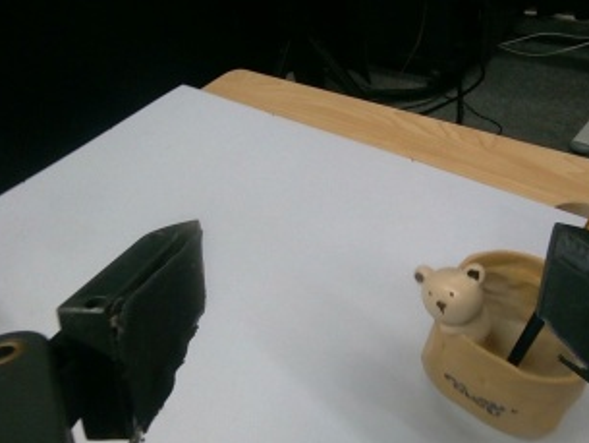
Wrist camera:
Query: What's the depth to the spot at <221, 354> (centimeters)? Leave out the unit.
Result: 30.6
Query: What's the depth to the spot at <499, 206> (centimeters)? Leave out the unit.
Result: 33.9
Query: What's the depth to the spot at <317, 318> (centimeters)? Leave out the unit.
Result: 30.7
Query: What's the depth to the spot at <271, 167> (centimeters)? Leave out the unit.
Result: 45.0
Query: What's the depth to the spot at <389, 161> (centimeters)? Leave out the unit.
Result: 41.2
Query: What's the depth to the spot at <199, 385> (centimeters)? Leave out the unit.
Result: 29.3
